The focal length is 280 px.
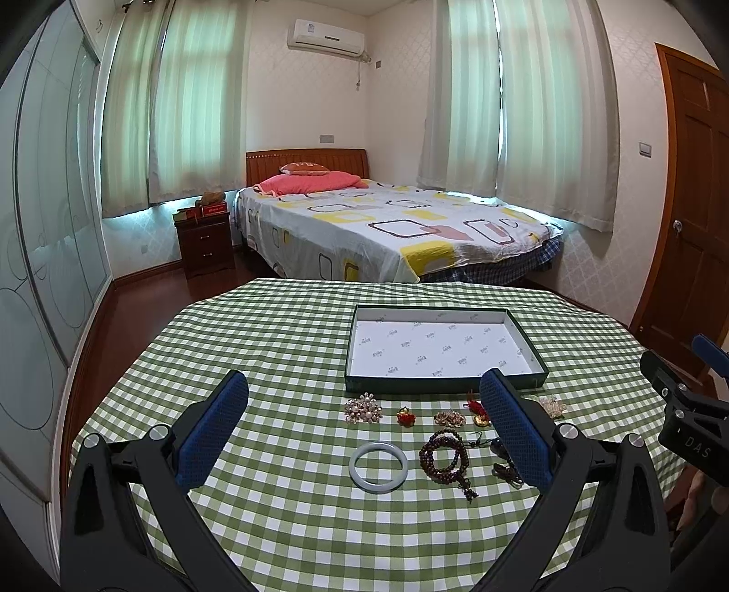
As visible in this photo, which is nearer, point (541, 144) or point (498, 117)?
point (541, 144)

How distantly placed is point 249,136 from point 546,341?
8.881ft

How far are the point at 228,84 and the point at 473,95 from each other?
6.694 ft

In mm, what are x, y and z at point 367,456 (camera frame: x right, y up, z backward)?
(3, -199, -303)

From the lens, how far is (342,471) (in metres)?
0.283

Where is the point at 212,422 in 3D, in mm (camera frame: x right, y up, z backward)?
(-51, -43, -77)

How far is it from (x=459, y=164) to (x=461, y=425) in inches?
82.62

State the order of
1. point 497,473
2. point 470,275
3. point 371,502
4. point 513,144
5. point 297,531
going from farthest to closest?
point 513,144 → point 470,275 → point 497,473 → point 371,502 → point 297,531

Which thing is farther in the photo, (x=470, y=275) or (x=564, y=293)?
(x=564, y=293)

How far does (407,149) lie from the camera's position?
2.476 metres

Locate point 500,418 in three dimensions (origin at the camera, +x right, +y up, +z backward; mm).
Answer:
(51, -47, -89)

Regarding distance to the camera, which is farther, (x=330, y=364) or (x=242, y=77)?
(x=242, y=77)

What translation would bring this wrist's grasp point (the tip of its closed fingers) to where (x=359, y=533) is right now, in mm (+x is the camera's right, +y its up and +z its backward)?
(-5, -210, -79)

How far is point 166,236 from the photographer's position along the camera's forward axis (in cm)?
200.1

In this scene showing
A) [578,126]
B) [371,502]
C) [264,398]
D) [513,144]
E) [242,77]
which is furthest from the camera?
[242,77]

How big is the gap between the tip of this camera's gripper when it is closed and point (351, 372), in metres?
0.324

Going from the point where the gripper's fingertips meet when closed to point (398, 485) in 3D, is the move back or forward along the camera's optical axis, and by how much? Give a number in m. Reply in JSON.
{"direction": "forward", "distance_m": 0.134}

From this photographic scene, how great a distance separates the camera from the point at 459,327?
1.832 feet

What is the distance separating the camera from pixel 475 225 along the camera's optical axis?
4.016ft

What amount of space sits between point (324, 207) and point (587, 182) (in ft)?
5.324

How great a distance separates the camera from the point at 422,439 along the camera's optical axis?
1.068 feet

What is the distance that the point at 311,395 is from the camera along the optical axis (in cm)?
39.4

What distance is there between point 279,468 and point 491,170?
2156 mm

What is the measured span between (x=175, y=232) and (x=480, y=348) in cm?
254.1

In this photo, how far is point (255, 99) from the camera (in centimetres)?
202.1

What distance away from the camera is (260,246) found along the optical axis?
71.56 inches

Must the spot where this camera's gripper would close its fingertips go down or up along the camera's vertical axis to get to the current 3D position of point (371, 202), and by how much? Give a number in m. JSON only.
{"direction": "up", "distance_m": 0.571}
